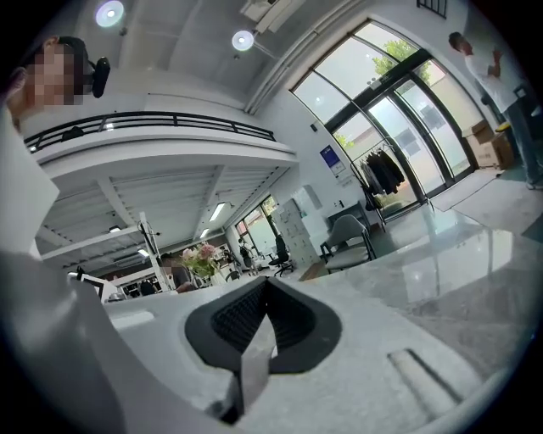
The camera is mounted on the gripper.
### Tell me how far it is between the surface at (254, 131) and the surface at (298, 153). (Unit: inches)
51 in

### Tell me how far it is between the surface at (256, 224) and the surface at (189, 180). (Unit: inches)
129 in

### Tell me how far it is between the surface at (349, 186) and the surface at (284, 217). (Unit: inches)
70 in

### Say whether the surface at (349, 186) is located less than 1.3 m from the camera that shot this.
No

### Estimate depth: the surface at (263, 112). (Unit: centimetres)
357 cm

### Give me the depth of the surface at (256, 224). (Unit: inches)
205 in

